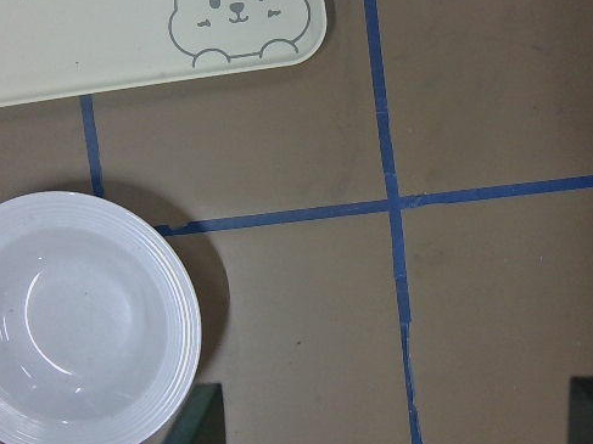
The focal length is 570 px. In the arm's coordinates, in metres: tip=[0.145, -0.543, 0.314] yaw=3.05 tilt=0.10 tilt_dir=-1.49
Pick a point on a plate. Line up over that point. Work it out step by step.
Plate: at (78, 310)
Going straight down, the gripper lands at: (373, 250)
Offset right in the image ≈ -0.254 m
Offset up in the image ≈ -0.047 m
Image right, in the arm's axes = (cos(yaw), sin(yaw)) = (cos(3.05), sin(3.05)) = (-0.996, 0.091)
Image up, in the arm's axes = (-sin(yaw), cos(yaw)) = (-0.091, -0.996)
Move = offset right × image right + offset up × image up = -0.254 × (-0.996, 0.091) + (-0.047) × (-0.091, -0.996) = (0.257, 0.024) m
New position = tip + move = (0.145, -0.543) + (0.257, 0.024) = (0.402, -0.519) m
Length of the move = √(0.257² + 0.024²) = 0.258 m
Lined up before moving (within 0.02 m)? 0.258 ≥ 0.02, so no
